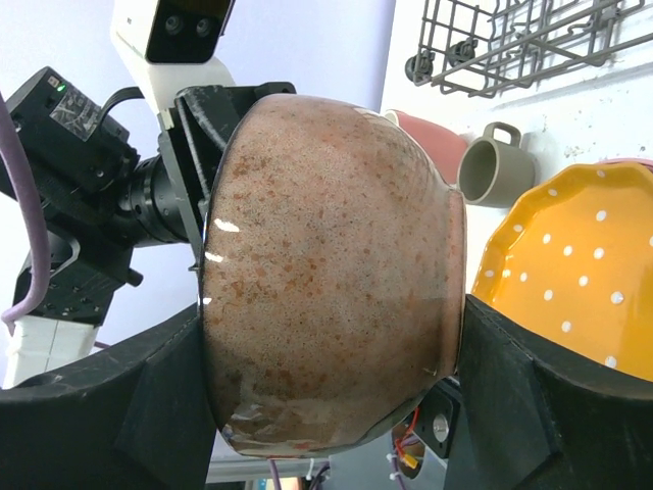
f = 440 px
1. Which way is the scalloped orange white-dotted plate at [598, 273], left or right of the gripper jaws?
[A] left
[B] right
B
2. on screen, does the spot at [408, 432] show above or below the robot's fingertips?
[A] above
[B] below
B
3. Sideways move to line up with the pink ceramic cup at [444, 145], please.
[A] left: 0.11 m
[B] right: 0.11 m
B
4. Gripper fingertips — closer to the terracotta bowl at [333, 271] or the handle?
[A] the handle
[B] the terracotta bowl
B
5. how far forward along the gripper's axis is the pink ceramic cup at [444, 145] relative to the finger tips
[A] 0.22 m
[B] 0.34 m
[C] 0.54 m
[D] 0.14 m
B
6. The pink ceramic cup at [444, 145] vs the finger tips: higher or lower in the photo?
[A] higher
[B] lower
A
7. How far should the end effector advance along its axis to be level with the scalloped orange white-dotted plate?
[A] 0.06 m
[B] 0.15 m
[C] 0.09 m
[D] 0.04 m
C
